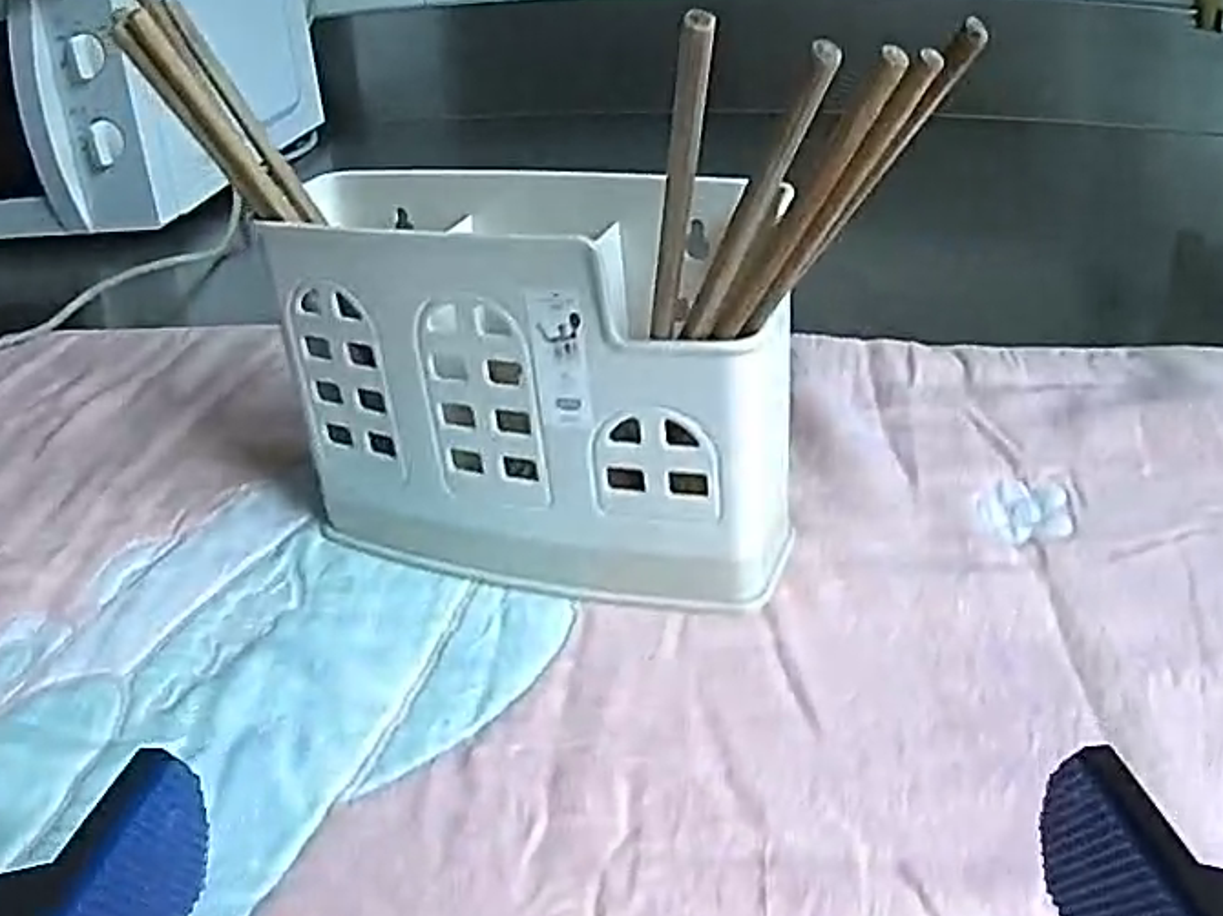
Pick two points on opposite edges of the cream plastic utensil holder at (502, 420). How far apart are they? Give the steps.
Actual size: about 15.8 cm
Opposite edges: (519, 585), (528, 173)
Size in pixels = sqrt((528 - 519)^2 + (585 - 173)^2) = 412 px
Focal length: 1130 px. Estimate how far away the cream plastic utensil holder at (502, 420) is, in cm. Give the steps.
Depth = focal length * actual size / size in pixels = 1130 * 15.8 / 412 = 43.3 cm
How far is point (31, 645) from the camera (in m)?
0.421
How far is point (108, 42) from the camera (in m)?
0.790
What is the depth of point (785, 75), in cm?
103.7
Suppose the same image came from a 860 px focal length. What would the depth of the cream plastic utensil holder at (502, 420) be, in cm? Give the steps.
Depth = focal length * actual size / size in pixels = 860 * 15.8 / 412 = 33.0 cm
